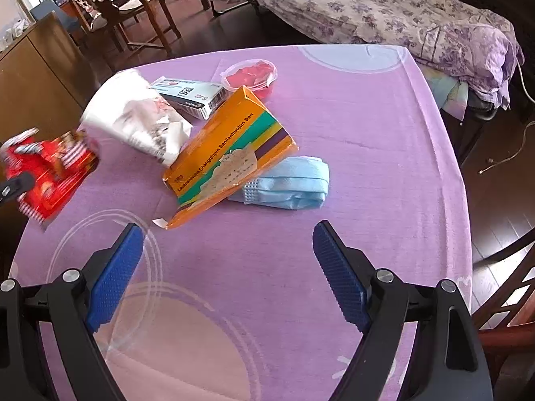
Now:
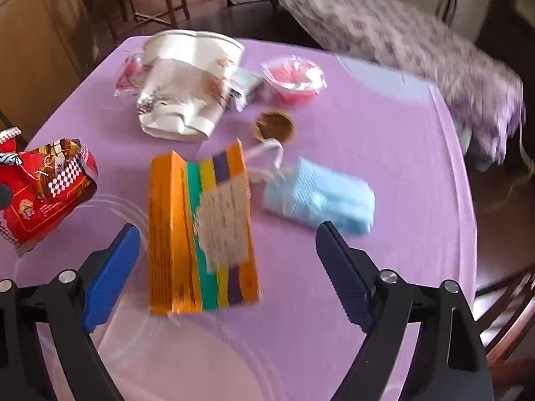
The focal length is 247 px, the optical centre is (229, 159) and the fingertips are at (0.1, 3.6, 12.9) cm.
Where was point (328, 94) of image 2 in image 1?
[289, 84]
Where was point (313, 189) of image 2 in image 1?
[261, 174]
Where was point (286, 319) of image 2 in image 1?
[259, 293]
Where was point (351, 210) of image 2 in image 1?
[301, 186]
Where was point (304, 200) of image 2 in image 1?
[254, 184]
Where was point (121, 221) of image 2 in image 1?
[123, 226]
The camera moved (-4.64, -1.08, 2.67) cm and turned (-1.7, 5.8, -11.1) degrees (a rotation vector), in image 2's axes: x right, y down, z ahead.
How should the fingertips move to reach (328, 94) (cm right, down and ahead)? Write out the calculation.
Match in image 1: (289, 84)
Lens distortion: too large to triangulate
Estimated depth ≈ 23.2 cm
Right of the camera ≈ 10.1 cm
Down from the camera ≈ -6.6 cm
Offset = (right, down, depth) - fingertips = (10.1, -6.6, 23.2) - (0.1, 3.6, 12.9) = (10.0, -10.2, 10.3) cm
Is that point where the fingertips would close? no
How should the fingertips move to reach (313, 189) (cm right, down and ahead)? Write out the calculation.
Match in image 1: (261, 174)
Lens distortion: small
With the camera's turn undone = (261, 174) rotated by (1.7, -5.8, 11.1) degrees = (233, 170)
Parallax in x = 233 - 313 = -80 px
Pixels from centre = 233 - 229 = 4 px
Depth = (focal length × move right - pixels from centre × move ahead) / parallax = (247 × (-4.64) - 4 × 2.67) / (-80) = (-1146.08 - 10.68) / (-80) = -1156.76 / (-80) = 14.5 cm
Right of the camera ≈ 5.2 cm
Down from the camera ≈ 1.9 cm
Offset = (right, down, depth) - fingertips = (5.2, 1.9, 14.5) - (0.1, 3.6, 12.9) = (5.1, -1.7, 1.6) cm
Is that point where the fingertips would close? no
